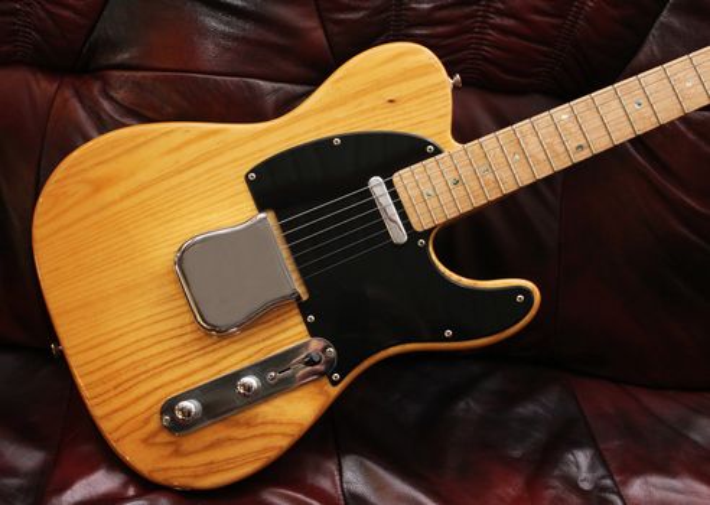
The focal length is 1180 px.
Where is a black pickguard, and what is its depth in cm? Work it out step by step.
Location: (380, 266)
Edge pixels: (282, 153), (449, 341)
Apparent span = √((449 − 282)² + (341 − 153)²) = 251 px
Real span ≈ 21.6 cm
Depth = focal length × real span / apparent span = 1180 × 21.6 / 251 = 101.5 cm
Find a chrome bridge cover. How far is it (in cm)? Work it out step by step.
Location: (234, 274)
Edge pixels: (188, 300), (280, 250)
Apparent span = √((280 − 188)² + (300 − 250)²) = 105 px
Real span ≈ 8.9 cm
Depth = focal length × real span / apparent span = 1180 × 8.9 / 105 = 100.0 cm
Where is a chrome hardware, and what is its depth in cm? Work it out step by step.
Location: (248, 385)
Edge pixels: (160, 422), (335, 351)
Apparent span = √((335 − 160)² + (422 − 351)²) = 189 px
Real span ≈ 15.8 cm
Depth = focal length × real span / apparent span = 1180 × 15.8 / 189 = 98.6 cm
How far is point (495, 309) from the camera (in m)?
1.013
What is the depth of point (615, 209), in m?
1.141
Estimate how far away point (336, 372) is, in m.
1.012
